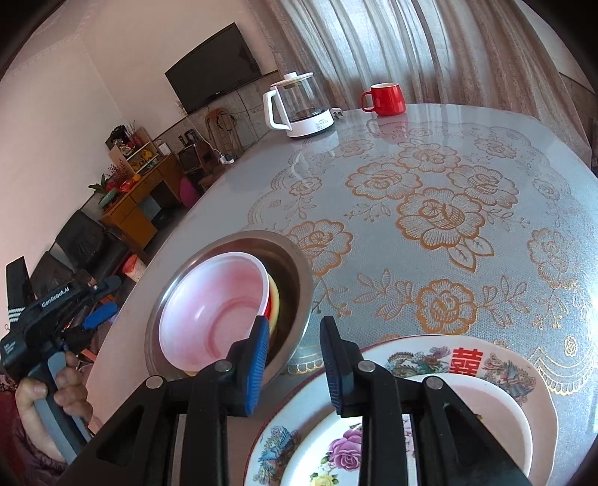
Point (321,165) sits 39.4 centimetres from the camera.
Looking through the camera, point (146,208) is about 252.4 centimetres away.
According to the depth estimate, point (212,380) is 6.9 centimetres from the camera.
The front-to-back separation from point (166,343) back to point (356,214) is 10.3 centimetres.
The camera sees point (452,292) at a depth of 16.4 centimetres.
